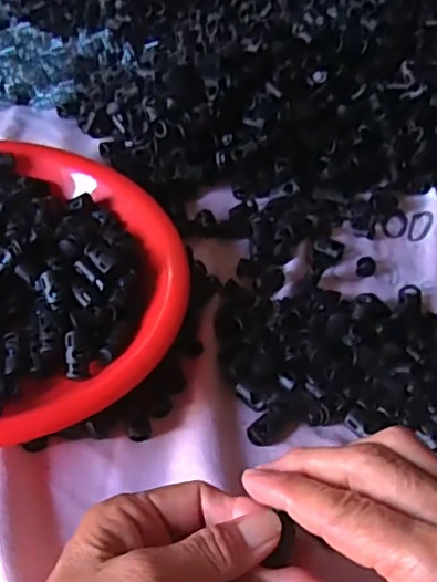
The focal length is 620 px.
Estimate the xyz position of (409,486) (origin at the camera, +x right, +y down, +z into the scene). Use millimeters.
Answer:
(72, 76, 242)

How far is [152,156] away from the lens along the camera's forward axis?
0.478 m

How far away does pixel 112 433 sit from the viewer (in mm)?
336

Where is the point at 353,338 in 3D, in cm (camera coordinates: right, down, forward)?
(7.9, 3.1, 39.0)

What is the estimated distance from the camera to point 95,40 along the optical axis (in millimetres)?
586

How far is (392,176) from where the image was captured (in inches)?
20.44

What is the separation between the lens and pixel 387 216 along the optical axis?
19.54 inches

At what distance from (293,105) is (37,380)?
30.8cm

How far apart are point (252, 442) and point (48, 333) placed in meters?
0.129

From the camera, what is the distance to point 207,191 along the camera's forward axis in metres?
0.486

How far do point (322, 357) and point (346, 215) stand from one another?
147 mm

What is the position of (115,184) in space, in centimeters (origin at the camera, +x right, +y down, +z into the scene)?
(-7.2, -7.0, 43.8)

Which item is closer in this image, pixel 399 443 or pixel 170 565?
pixel 170 565

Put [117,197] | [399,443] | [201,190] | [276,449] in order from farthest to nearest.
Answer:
[201,190] → [117,197] → [276,449] → [399,443]

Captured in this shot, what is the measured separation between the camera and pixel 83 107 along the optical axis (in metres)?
0.521

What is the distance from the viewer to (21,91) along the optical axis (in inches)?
20.63

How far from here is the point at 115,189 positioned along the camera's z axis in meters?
0.437

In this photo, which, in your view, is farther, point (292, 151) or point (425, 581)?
point (292, 151)

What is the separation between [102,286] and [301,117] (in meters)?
0.236

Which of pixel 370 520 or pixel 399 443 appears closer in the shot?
pixel 370 520

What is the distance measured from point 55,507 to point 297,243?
24.8 cm

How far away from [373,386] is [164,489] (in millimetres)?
161

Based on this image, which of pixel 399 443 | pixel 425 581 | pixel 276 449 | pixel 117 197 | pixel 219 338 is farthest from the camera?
pixel 117 197
